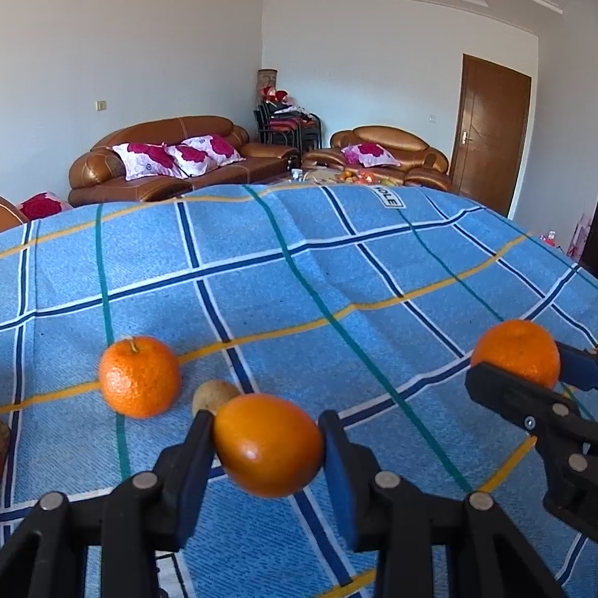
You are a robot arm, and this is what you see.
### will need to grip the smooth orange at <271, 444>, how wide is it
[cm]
My estimate is 3.5 centimeters.

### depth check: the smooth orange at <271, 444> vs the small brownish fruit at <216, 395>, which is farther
I think the small brownish fruit.

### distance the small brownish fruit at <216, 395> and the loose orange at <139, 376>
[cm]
About 4.0 centimeters apart.

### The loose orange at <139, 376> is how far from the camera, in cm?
Approximately 15.2 centimeters.

